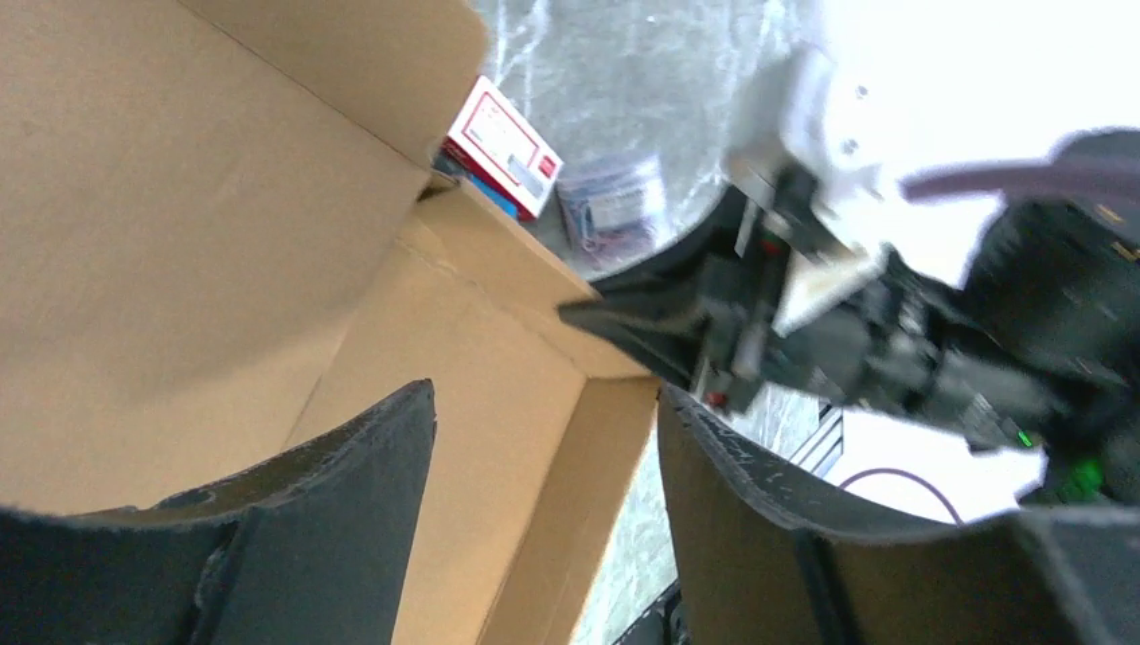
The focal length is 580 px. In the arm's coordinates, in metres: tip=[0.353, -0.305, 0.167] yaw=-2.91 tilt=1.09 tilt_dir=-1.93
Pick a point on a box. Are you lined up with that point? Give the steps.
Box: pixel (250, 272)
Going straight down, the gripper lands at: (312, 350)
Offset right in the image ~ -0.041 m
Offset up in the image ~ 0.031 m
Image right, in the arm's axes = (cos(yaw), sin(yaw)) = (cos(-2.91), sin(-2.91)) = (-0.973, -0.230)
Image up, in the arm's axes = (-sin(yaw), cos(yaw)) = (0.230, -0.973)
Move = offset right * image right + offset up * image up = -0.041 * (-0.973, -0.230) + 0.031 * (0.230, -0.973) = (0.047, -0.021) m
Goal = tip + move = (0.353, -0.305) + (0.047, -0.021) = (0.400, -0.326) m
Distance to move = sqrt(0.047**2 + (-0.021)**2) = 0.051 m
Lined up (within 0.02 m)? 0.051 >= 0.02, so no
